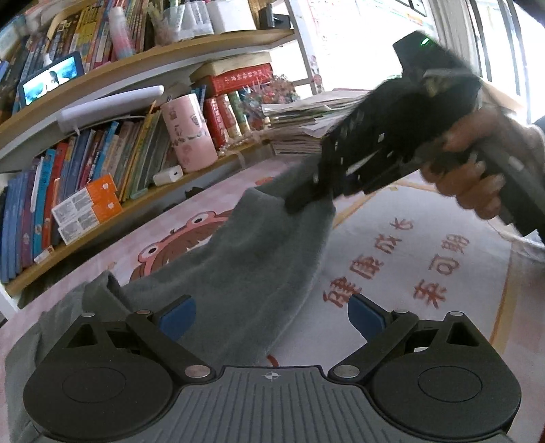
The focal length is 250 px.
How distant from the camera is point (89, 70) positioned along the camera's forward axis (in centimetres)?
34.2

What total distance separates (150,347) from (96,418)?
1.31 inches

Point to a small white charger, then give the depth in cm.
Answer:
(167, 174), 47.5 cm

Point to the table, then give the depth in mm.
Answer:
[402,273], 190 mm

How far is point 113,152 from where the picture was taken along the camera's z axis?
1.451 ft

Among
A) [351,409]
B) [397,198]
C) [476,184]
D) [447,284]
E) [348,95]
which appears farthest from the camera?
[348,95]

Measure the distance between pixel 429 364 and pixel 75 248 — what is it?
0.542m

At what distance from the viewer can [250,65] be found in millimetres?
580

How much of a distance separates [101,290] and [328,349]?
166 millimetres

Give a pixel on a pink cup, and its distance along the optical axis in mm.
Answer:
[189,131], 462 mm

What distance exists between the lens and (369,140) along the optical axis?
150mm

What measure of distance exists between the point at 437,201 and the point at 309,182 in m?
0.178

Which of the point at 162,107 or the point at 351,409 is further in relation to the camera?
the point at 162,107

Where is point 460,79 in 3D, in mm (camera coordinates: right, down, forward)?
(124, -104, 110)

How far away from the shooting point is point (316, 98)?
0.526m

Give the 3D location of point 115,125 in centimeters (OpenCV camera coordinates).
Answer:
(-32.7, -23.1, 42.1)

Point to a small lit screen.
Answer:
(51, 80)

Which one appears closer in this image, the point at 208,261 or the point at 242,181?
the point at 208,261

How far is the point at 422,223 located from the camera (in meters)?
0.235

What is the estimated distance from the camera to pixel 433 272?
0.179 m

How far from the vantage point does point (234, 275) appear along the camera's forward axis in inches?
8.65
